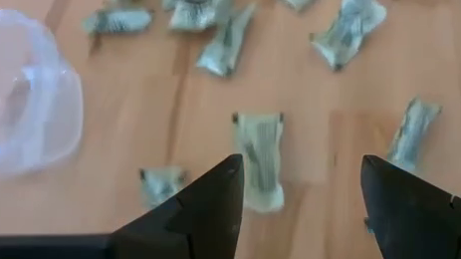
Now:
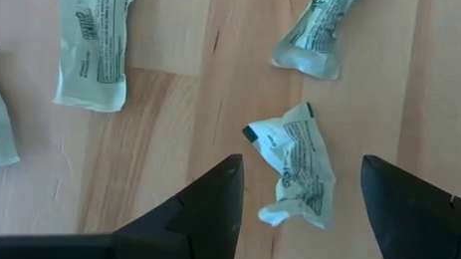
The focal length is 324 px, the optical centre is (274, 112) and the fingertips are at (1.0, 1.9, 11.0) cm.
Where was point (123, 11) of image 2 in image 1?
[274, 143]
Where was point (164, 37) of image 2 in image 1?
[302, 159]
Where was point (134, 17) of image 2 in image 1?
[281, 147]
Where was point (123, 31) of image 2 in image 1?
[275, 156]
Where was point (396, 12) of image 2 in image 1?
[454, 135]
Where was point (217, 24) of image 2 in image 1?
[335, 149]
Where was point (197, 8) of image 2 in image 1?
[321, 139]
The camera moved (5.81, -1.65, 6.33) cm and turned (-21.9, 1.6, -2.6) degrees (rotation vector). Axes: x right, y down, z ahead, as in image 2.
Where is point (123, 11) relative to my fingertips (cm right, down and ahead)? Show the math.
Same point in image 1: (274, 143)
Lens distortion: small
Corrected for the turn = (274, 143) rotated by (21.9, -1.6, 2.6) degrees = (266, 16)
Disparity in x = 266 - 123 = 143 px
Pixels from centre = 266 - 274 = -8 px
Depth = (focal length * move right - pixels from centre * move ahead) / disparity = (324 * 5.81 - (-8) * 6.33) / 143 = (1882.44 - (-50.64)) / 143 = 1933.08 / 143 = 13.5 cm
Right of the camera = (x - centre x) * depth / focal length = (123 - 274) * 13.5 / 324 = -6.3 cm
Down from the camera = (y - centre y) * depth / focal length = (11 - 112) * 13.5 / 324 = -4.2 cm
From the fingertips = (right, down, depth) - fingertips = (-6.3, -4.2, 13.5) - (1.0, 1.9, 11.0) = (-7.3, -6.1, 2.5) cm
Would the fingertips close on that exact spot? no
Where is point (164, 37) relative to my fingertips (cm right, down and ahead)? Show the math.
Same point in image 1: (302, 159)
Lens distortion: small
Corrected for the turn = (302, 159) rotated by (21.9, -1.6, 2.6) degrees = (294, 34)
Disparity in x = 294 - 164 = 130 px
Pixels from centre = 294 - 274 = 20 px
Depth = (focal length * move right - pixels from centre * move ahead) / disparity = (324 * 5.81 - 20 * 6.33) / 130 = (1882.44 - 126.6) / 130 = 1755.84 / 130 = 13.5 cm
Right of the camera = (x - centre x) * depth / focal length = (164 - 274) * 13.5 / 324 = -4.6 cm
Down from the camera = (y - centre y) * depth / focal length = (37 - 112) * 13.5 / 324 = -3.1 cm
From the fingertips = (right, down, depth) - fingertips = (-4.6, -3.1, 13.5) - (1.0, 1.9, 11.0) = (-5.6, -5.0, 2.5) cm
Would the fingertips close on that exact spot? no
